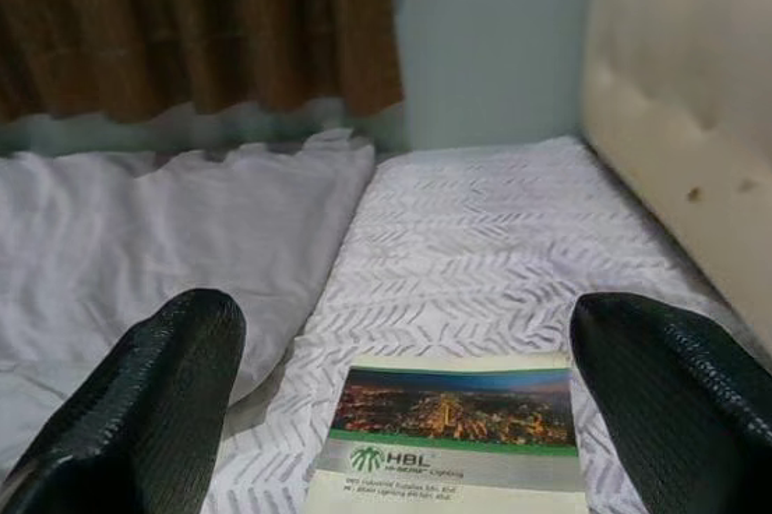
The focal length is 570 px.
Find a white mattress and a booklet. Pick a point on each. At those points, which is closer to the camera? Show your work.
White mattress: pixel (472, 250), depth ≈ 73.4 cm
Booklet: pixel (450, 457), depth ≈ 44.8 cm
Depths: 44.8 < 73.4
Answer: booklet
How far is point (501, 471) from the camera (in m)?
0.431
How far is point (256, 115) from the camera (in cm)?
109.9
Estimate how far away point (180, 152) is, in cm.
113.4
